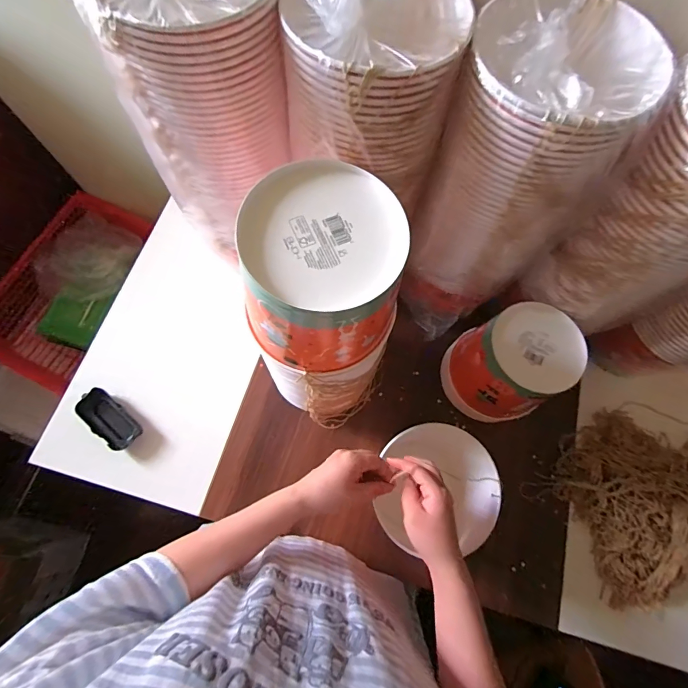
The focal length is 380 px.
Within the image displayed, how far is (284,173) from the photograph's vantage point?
0.31 m

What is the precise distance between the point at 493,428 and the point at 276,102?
58.0 cm

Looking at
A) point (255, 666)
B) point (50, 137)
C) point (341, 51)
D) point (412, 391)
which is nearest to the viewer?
point (255, 666)

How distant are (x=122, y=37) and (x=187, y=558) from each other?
0.47m

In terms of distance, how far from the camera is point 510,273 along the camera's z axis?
1.719 ft

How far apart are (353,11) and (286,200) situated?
17.1 cm

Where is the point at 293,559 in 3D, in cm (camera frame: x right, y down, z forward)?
(-5.7, 24.3, 43.3)

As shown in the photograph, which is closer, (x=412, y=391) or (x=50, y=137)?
(x=412, y=391)

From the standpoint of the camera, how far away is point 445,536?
409 millimetres

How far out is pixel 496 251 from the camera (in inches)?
18.54

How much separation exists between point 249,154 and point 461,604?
0.53 m

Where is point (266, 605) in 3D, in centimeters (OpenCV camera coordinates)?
(-6.7, 22.6, 33.0)

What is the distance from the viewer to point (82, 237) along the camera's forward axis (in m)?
1.02

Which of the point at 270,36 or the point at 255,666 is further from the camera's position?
the point at 270,36

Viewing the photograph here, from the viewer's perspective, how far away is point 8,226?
1.02 m

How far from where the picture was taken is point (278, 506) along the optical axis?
0.41 metres

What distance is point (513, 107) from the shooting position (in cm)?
30.8

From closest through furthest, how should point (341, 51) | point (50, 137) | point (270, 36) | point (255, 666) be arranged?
point (255, 666)
point (341, 51)
point (270, 36)
point (50, 137)

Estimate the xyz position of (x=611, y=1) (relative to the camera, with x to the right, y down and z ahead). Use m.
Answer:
(0.240, -0.308, 0.344)

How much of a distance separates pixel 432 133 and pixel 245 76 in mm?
186

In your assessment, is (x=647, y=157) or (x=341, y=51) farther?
(x=647, y=157)

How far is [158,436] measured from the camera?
620 mm

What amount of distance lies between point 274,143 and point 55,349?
2.986 ft
